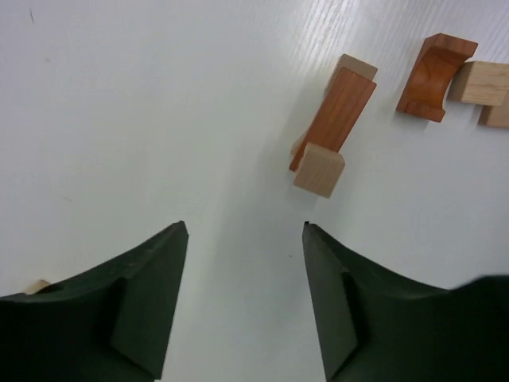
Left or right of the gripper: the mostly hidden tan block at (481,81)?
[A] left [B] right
B
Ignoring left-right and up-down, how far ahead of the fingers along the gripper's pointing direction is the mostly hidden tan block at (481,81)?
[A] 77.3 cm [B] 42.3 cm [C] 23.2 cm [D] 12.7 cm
D
